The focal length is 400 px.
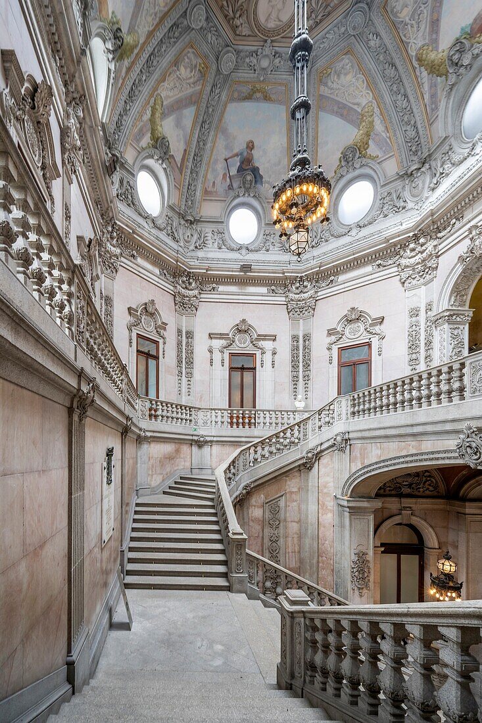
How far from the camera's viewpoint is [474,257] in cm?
1130

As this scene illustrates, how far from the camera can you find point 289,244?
9.85 m

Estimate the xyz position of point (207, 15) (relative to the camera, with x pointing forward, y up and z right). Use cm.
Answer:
(1360, 1173, -114)

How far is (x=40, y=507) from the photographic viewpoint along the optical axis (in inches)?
128

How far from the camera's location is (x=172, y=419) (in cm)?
1335

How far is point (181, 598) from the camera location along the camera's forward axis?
7.49 m

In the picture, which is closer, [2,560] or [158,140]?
[2,560]

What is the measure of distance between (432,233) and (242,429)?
9.00 metres

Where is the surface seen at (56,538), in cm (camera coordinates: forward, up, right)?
(365, -161, -168)

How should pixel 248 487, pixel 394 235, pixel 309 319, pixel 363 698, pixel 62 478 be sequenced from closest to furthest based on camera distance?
pixel 363 698 < pixel 62 478 < pixel 248 487 < pixel 394 235 < pixel 309 319

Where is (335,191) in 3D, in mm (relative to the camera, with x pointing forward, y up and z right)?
(16422, 6955, 3847)

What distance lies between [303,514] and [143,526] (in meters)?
4.48

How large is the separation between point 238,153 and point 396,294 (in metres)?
8.90

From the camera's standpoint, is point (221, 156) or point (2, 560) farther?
point (221, 156)

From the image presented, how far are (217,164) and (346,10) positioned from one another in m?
6.69

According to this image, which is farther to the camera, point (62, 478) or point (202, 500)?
point (202, 500)

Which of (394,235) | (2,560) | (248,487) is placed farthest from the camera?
(394,235)

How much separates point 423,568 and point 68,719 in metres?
12.5

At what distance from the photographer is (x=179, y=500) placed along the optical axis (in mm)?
11000

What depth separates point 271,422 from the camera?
14.4 m

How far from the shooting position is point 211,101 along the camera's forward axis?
1566 cm

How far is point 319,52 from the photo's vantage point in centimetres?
1471

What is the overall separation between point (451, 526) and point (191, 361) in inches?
415
